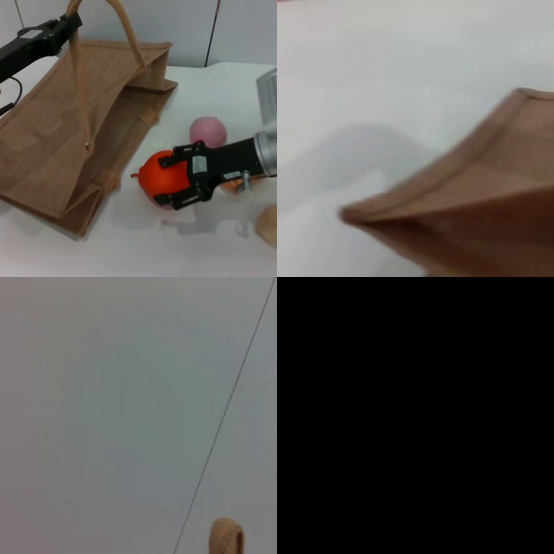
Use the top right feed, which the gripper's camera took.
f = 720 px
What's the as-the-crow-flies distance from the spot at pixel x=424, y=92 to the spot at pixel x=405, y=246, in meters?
0.227 m.
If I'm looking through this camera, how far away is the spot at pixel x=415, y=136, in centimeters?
49.4 cm.
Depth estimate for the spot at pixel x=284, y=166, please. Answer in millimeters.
479 mm.
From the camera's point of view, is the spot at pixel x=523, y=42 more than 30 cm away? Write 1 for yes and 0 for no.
1
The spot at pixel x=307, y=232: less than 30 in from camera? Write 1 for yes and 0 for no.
1
